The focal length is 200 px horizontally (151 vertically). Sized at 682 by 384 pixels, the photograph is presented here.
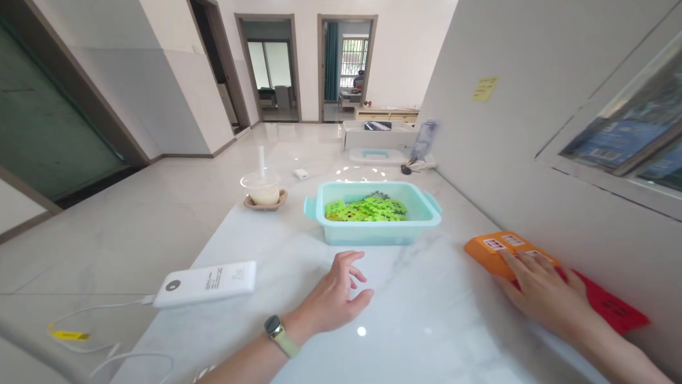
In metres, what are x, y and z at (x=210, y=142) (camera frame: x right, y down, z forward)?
(-1.653, -0.819, 2.349)

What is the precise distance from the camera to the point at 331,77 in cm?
591.8

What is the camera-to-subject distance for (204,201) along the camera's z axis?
1800 millimetres

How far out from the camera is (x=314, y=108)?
3.76 m

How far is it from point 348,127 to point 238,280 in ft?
3.43

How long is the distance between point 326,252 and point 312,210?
124mm

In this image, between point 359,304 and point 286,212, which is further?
point 286,212

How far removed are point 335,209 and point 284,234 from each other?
146 mm

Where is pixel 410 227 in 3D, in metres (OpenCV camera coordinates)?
(0.135, 0.090, 0.405)

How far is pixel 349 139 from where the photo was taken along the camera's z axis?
1.04 m

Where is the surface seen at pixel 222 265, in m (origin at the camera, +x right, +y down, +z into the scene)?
(-0.226, 0.183, 0.374)

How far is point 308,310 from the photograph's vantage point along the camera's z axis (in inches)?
11.45

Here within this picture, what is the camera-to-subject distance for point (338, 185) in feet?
1.69

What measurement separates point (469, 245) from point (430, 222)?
132mm

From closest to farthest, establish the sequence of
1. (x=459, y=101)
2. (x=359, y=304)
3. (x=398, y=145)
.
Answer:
(x=359, y=304) → (x=459, y=101) → (x=398, y=145)

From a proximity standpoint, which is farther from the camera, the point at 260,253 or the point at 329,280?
the point at 260,253

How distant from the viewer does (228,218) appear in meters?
0.52

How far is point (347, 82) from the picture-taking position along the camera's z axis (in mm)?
6473

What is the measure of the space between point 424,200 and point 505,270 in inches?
8.32

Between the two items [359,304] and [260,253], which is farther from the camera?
[260,253]

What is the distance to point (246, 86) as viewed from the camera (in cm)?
312.8

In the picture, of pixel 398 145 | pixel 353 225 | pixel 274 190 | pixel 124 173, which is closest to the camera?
pixel 353 225

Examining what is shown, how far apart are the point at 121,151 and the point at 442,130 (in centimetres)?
336.5
